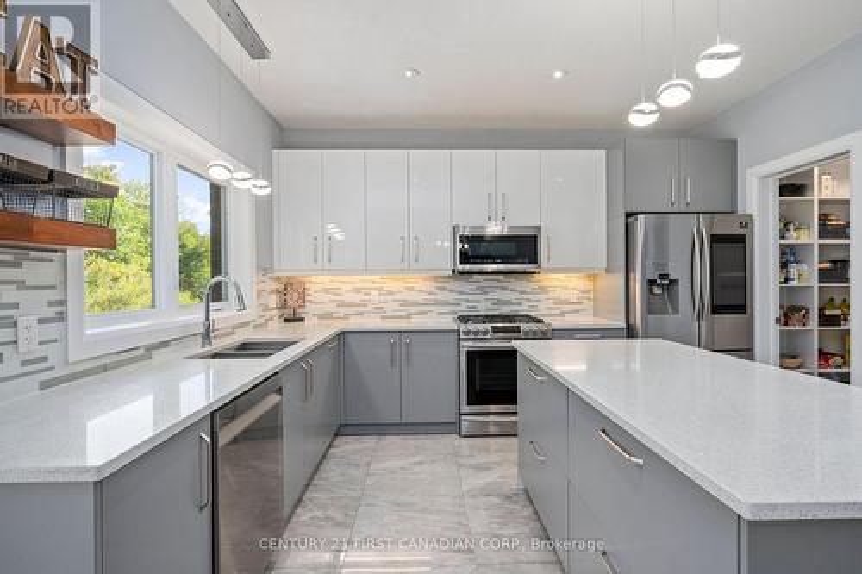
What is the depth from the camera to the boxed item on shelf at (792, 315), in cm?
382.4
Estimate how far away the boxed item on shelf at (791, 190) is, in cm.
392.0
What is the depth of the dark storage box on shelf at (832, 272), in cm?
404.3
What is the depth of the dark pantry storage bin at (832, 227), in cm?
403.5
